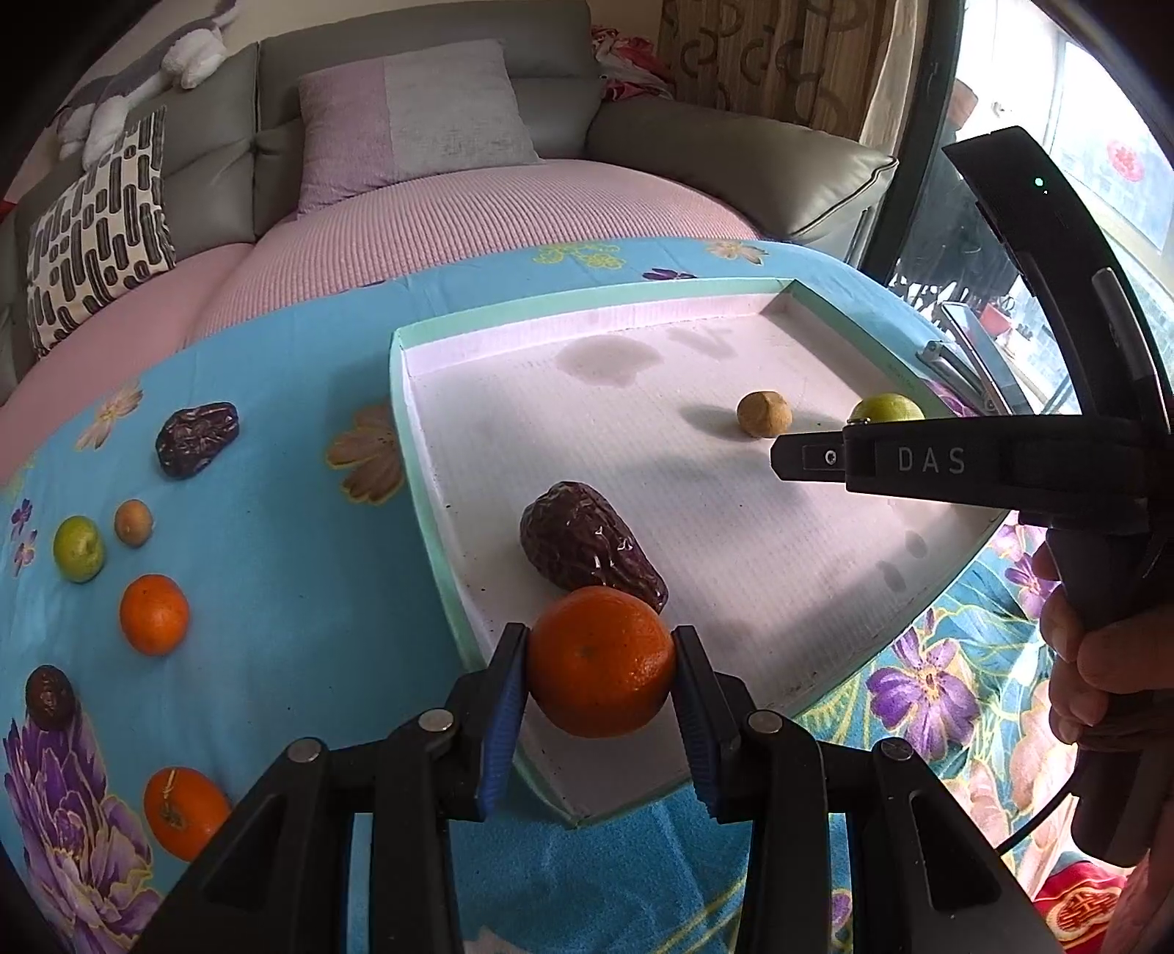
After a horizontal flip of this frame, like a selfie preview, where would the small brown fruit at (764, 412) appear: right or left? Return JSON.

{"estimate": "left"}

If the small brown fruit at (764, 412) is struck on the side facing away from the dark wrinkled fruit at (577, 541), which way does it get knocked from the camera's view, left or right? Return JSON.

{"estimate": "left"}

